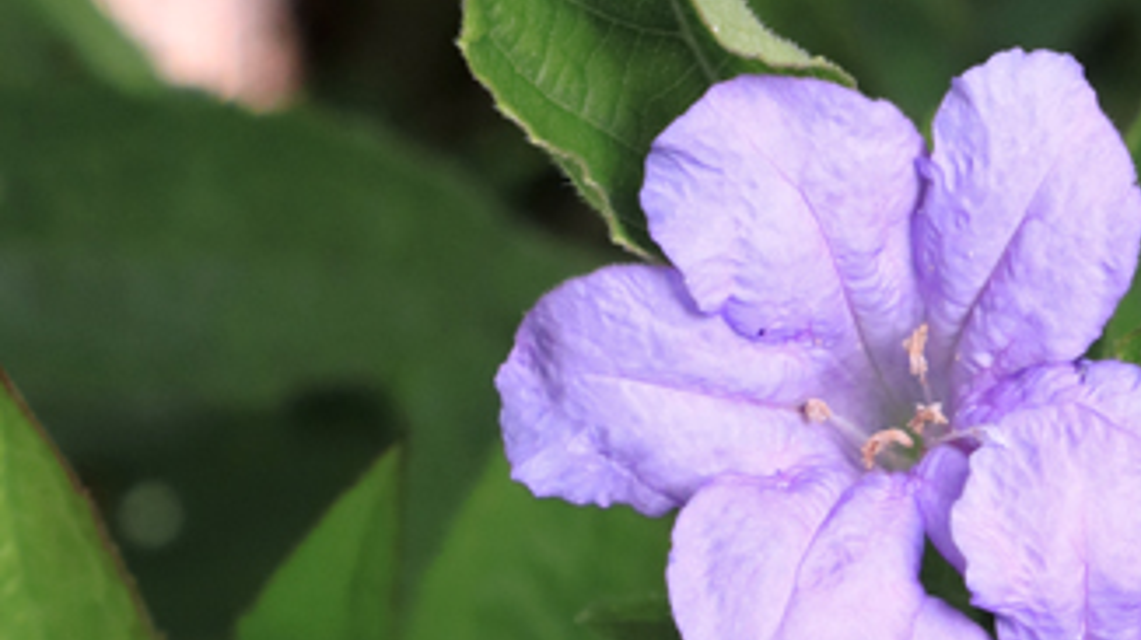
Compute the depth of the flower petal at pixel <1023, 222> in camera coordinates. [centimeters] Use a full sentence. The flower petal at pixel <1023, 222> is at a depth of 22.1 cm.
The flower petal at pixel <1023, 222> from the pair of purple flowers at pixel <1055, 529>, distance? [centimeters] Use a full sentence. The straight-line distance between the flower petal at pixel <1023, 222> and the pair of purple flowers at pixel <1055, 529> is 2.1 cm.
